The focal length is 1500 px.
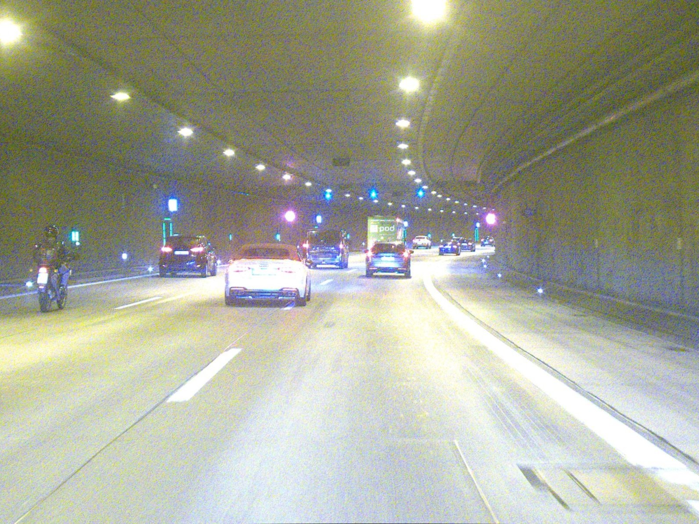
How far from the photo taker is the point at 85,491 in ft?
29.4

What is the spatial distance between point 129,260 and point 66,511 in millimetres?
51619

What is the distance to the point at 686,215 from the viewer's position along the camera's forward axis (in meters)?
27.2

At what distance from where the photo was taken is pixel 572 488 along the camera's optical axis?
917cm

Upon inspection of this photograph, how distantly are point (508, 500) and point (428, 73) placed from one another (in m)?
24.7

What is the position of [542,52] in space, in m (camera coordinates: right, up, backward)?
(3.81, 4.12, -29.51)

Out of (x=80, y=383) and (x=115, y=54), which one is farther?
(x=115, y=54)

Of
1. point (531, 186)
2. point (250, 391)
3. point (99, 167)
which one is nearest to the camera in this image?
point (250, 391)

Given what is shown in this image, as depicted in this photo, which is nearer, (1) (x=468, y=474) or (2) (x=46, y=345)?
(1) (x=468, y=474)

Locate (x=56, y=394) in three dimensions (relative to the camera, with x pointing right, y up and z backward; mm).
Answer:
(-2796, -1261, -14329)

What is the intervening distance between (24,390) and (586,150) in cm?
2804

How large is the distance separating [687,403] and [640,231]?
18627 mm

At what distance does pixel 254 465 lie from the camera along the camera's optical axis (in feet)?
32.7

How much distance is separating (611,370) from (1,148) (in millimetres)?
27650

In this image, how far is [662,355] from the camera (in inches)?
779

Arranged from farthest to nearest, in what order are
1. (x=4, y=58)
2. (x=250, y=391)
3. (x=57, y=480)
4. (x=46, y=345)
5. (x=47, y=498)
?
(x=4, y=58)
(x=46, y=345)
(x=250, y=391)
(x=57, y=480)
(x=47, y=498)

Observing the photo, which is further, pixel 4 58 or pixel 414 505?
pixel 4 58

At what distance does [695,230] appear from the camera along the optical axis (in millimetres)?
26338

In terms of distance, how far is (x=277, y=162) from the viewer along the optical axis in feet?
222

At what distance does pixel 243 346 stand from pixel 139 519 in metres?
12.8

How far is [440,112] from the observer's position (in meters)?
41.8

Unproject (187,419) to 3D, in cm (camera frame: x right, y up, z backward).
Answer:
(-134, -130, -1244)

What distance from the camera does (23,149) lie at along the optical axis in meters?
44.0
